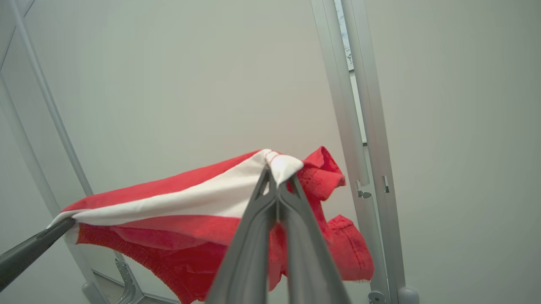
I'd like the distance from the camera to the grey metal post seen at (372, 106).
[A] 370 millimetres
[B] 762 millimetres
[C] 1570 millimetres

A

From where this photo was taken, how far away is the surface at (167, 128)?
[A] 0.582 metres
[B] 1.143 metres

A

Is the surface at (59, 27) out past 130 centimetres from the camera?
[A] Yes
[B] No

B

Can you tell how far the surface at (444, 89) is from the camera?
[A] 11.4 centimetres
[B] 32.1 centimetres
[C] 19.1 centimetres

B

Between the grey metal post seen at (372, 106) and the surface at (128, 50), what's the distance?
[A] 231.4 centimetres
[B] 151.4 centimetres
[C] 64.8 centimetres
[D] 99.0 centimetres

C

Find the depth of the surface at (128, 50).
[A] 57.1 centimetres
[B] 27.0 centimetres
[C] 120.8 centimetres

A

